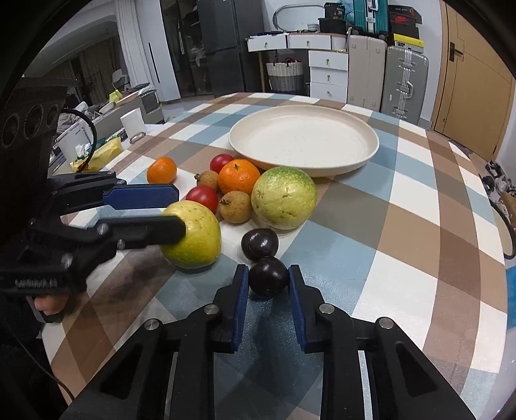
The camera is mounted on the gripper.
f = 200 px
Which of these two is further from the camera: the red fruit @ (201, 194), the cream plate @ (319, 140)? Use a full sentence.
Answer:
Seen from the camera, of the red fruit @ (201, 194) and the cream plate @ (319, 140) the further one is the cream plate.
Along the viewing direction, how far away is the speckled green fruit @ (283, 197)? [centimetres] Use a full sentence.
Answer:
Measured from the camera, the speckled green fruit @ (283, 197) is 13.6 cm away.
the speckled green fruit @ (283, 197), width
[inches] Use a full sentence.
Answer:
The speckled green fruit @ (283, 197) measures 1.9 in across.
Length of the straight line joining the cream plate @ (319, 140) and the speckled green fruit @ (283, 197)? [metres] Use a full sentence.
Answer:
Taking depth into account, the cream plate @ (319, 140) and the speckled green fruit @ (283, 197) are 0.173 m apart.
